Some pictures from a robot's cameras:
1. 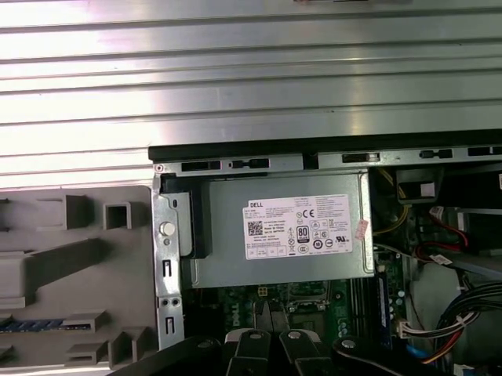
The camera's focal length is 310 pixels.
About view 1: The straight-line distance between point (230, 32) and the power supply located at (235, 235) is 28.9 cm.
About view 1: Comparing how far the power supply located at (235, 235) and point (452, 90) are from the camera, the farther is point (452, 90).
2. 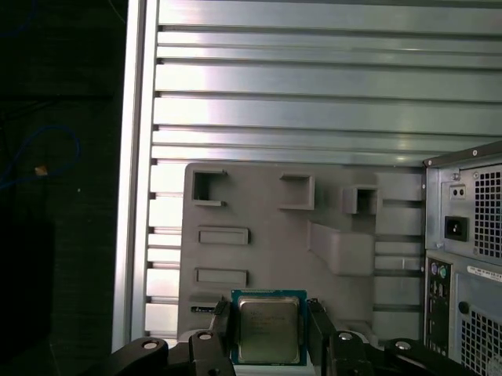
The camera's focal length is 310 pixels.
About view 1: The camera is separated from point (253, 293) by 35.9 cm.
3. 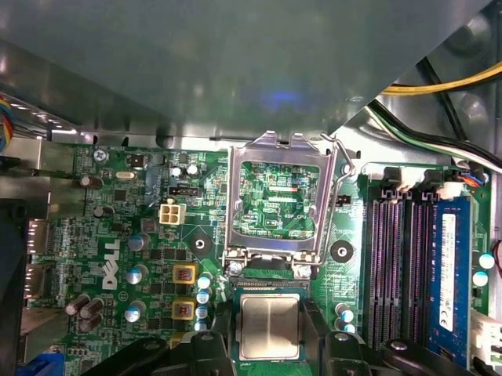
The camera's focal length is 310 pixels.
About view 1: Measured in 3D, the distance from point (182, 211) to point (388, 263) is 26.9 cm.
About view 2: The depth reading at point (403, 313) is 35.1 cm.
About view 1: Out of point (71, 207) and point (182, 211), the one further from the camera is point (71, 207).
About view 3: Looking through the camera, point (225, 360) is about 9.3 cm away.
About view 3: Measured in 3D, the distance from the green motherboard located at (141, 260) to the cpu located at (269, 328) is 7.6 cm.
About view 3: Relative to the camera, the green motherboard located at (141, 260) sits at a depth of 16.4 cm.
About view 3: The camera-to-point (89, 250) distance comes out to 16.4 cm.
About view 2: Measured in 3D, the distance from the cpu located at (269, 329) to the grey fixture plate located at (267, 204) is 21.4 cm.
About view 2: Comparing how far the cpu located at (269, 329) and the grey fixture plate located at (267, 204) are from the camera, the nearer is the cpu.
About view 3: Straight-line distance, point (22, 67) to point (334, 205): 13.0 cm.
